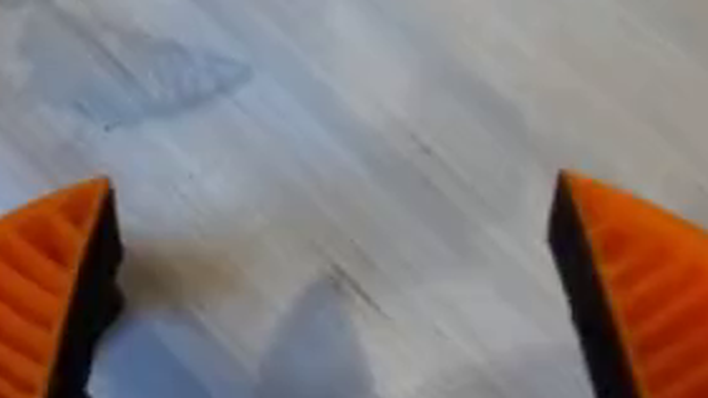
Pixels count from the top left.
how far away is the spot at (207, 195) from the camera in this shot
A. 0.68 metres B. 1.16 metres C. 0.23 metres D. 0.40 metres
D. 0.40 metres
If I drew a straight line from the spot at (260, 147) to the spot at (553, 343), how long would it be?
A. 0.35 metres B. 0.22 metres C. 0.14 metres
C. 0.14 metres
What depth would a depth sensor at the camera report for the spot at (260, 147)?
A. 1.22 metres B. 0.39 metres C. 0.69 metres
B. 0.39 metres
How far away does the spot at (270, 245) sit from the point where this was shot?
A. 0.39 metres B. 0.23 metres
A. 0.39 metres
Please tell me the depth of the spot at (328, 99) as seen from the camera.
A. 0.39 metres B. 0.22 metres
A. 0.39 metres
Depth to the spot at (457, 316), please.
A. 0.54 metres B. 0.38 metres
B. 0.38 metres
